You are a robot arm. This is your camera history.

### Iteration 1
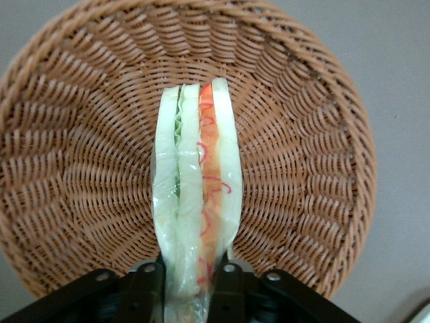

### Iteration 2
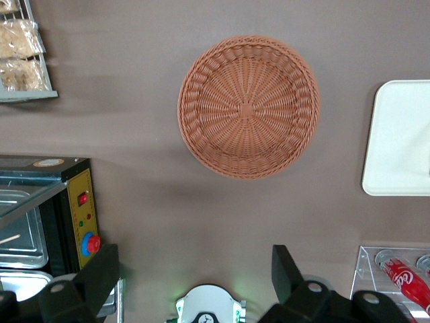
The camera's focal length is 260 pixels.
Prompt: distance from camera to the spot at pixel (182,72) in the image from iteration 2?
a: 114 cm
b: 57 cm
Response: b: 57 cm

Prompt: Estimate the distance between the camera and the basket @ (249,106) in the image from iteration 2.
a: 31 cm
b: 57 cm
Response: b: 57 cm

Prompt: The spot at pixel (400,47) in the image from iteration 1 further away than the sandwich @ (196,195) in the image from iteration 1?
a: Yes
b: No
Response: a: Yes

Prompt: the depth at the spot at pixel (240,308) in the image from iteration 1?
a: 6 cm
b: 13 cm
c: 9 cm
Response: c: 9 cm

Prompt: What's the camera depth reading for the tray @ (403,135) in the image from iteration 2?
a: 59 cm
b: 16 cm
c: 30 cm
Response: a: 59 cm

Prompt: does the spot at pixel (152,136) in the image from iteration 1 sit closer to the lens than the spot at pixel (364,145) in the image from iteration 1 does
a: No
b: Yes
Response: a: No

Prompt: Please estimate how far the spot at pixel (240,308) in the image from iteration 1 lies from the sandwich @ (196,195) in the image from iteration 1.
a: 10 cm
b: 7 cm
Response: b: 7 cm

